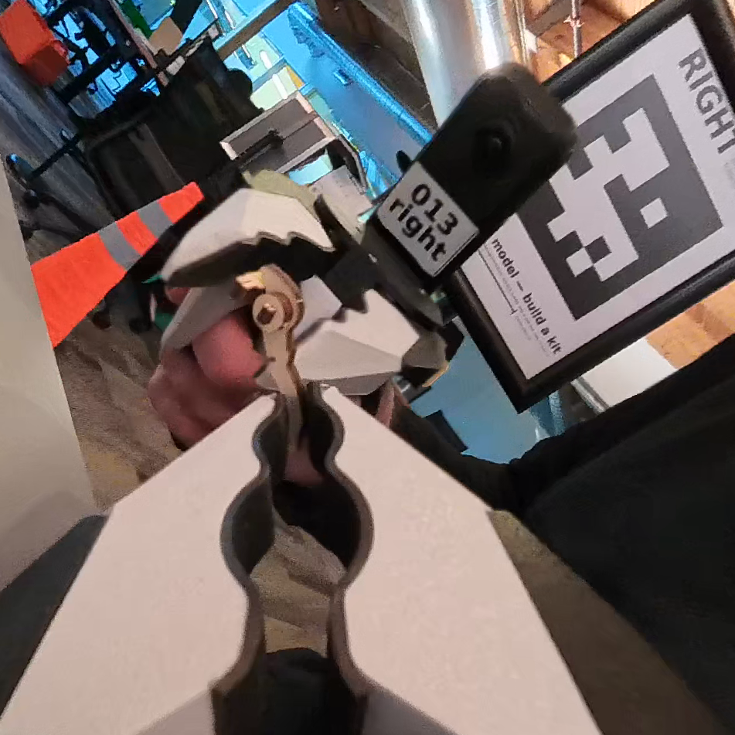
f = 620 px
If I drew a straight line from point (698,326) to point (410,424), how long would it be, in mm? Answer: 5185
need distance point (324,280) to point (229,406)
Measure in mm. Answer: 63
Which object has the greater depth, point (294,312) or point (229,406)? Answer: point (229,406)
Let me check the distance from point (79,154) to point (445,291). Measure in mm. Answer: 4091
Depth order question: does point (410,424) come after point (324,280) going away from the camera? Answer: yes
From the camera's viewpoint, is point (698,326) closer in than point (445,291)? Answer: no
